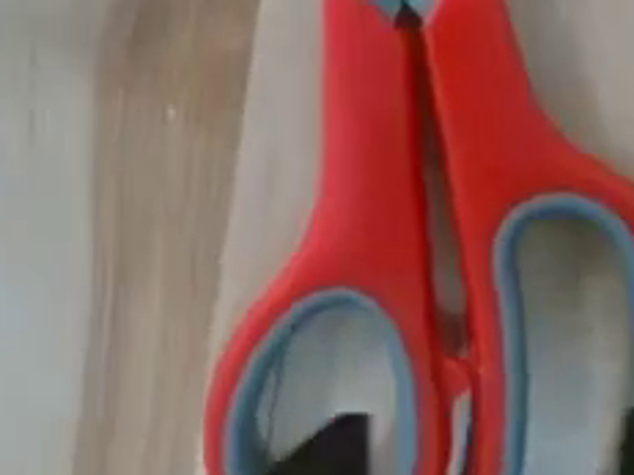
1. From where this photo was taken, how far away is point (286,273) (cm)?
13.2 cm.
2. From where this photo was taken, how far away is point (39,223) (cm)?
14.4 cm.
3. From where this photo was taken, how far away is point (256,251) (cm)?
13.9 cm.
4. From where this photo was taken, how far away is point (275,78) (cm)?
13.4 cm.
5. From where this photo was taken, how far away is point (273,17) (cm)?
13.2 cm.
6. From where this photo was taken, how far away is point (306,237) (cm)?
13.0 cm.
